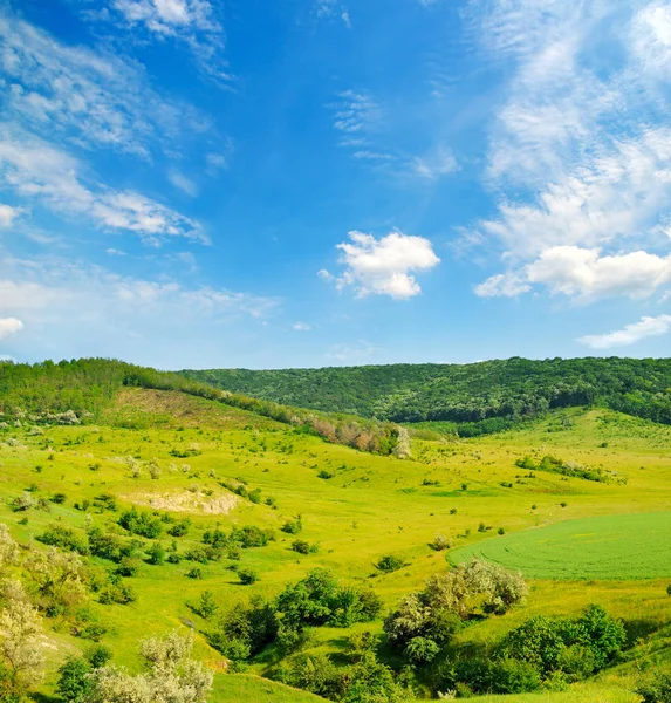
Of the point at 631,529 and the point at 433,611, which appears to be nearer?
the point at 433,611

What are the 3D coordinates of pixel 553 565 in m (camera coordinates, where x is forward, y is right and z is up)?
(59.12, 25.51, -25.03)

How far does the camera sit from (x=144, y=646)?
3800 cm

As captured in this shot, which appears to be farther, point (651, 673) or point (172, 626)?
point (172, 626)

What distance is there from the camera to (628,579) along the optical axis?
49.0m

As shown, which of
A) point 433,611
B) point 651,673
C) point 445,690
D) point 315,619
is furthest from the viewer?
point 315,619

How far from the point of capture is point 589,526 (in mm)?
78562

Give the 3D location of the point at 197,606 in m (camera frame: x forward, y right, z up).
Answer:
(61.16, -16.74, -30.85)

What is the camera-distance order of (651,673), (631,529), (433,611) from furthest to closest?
(631,529) → (433,611) → (651,673)

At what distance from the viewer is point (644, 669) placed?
3141cm

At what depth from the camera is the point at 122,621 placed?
5038 cm

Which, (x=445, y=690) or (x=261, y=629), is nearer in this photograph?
(x=445, y=690)

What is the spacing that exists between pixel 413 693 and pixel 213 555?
4730cm

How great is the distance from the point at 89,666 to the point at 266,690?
13.8 m

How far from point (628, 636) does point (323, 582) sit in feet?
110

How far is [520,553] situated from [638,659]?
116 ft

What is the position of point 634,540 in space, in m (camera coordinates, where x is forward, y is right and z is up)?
(61.03, 36.10, -22.86)

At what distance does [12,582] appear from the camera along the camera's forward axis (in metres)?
41.8

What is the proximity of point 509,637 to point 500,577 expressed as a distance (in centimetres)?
974

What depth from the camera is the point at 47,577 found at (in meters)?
48.4

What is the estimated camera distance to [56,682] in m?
36.9

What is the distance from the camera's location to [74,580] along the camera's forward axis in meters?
50.8

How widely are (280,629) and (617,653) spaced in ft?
112
